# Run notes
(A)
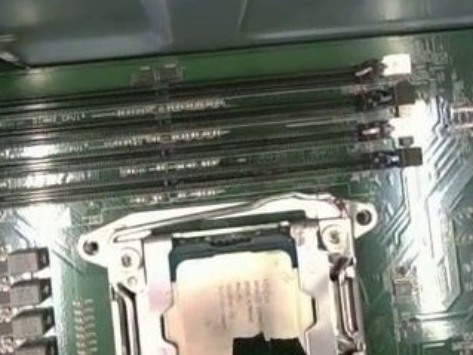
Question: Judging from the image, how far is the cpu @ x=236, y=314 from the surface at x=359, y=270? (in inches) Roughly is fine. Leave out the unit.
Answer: 2

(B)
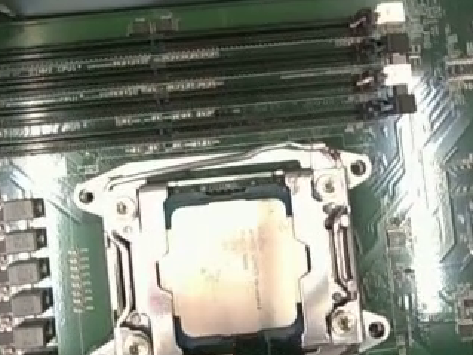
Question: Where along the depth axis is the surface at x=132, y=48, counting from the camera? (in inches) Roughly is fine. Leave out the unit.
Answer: 8

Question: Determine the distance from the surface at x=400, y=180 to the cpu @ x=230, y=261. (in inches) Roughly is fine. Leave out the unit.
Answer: 3

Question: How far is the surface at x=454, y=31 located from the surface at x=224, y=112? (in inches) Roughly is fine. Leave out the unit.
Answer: 4

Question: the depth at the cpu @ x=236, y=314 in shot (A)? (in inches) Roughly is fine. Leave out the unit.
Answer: 8

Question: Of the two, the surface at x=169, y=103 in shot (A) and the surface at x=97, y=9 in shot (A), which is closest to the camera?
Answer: surface at x=97, y=9 in shot (A)

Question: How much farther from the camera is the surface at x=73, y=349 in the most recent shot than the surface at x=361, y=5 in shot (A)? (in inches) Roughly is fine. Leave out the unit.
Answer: 1

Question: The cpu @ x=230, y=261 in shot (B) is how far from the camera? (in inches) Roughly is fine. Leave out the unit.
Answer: 8

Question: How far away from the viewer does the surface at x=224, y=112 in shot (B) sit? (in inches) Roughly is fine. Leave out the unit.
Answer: 8

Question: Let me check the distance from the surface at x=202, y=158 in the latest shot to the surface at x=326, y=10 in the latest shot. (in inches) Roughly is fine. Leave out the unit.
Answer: 3

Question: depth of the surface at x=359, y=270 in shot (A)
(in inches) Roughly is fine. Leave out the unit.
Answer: 8

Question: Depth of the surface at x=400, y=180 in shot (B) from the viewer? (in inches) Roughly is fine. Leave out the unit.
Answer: 8

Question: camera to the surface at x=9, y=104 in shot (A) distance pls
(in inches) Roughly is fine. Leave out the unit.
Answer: 8

